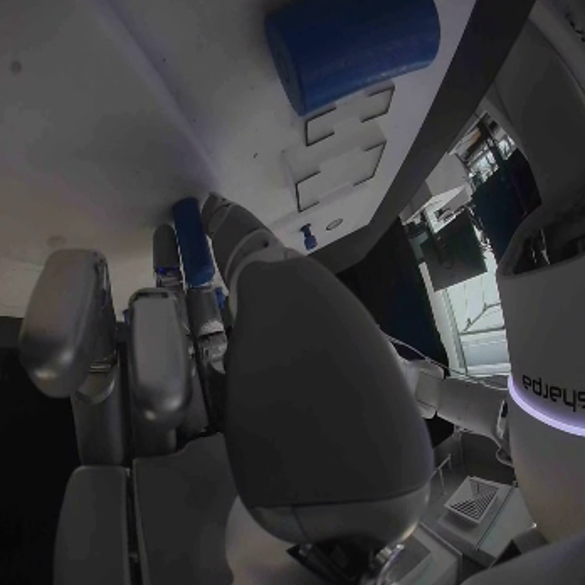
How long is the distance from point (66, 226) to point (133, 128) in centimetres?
5.6

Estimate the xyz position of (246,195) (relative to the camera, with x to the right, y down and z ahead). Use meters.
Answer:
(-0.032, -0.056, 0.154)

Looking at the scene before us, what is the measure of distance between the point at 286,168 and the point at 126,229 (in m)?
0.102

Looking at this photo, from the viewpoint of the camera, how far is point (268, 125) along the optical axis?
10.7 cm

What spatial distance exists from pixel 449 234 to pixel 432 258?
205mm

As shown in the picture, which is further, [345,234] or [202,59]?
[345,234]

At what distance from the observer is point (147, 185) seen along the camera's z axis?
3.32 inches

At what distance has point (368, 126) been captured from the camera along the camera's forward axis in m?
0.122

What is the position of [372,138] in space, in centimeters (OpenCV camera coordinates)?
(5.3, -7.7, 12.9)

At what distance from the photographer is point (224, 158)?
0.113m

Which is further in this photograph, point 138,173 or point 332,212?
point 332,212

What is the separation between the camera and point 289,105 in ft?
0.330

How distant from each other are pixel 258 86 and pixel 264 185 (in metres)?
0.071

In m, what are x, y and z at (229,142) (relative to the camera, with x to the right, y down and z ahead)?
(-0.031, -0.063, 0.104)

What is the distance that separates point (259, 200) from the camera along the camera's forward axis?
0.168 meters

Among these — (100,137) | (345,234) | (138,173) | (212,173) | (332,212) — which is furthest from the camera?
(345,234)

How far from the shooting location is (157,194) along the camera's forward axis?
0.304 feet

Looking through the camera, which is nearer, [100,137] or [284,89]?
[100,137]

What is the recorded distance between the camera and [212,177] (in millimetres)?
107

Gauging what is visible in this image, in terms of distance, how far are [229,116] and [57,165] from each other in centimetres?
7.6

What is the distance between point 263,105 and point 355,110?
0.051 m

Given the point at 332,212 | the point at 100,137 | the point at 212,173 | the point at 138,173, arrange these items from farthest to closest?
the point at 332,212 > the point at 212,173 > the point at 138,173 > the point at 100,137

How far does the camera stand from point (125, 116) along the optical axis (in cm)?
5.3
